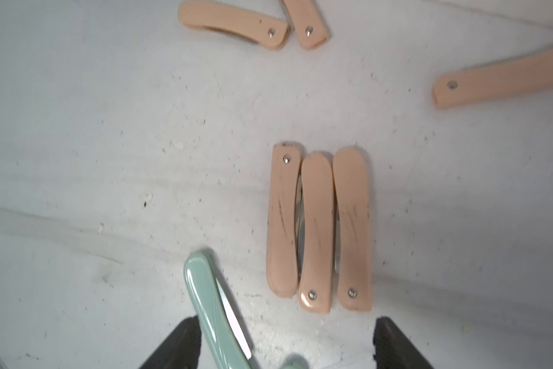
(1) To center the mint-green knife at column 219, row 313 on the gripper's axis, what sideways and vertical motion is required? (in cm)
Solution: To line the gripper up with the mint-green knife at column 219, row 313 in its own frame, it should move 5 centimetres to the left and 7 centimetres down.
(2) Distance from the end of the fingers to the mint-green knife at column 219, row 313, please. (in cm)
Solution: The mint-green knife at column 219, row 313 is located 11 centimetres from the end effector's fingertips.
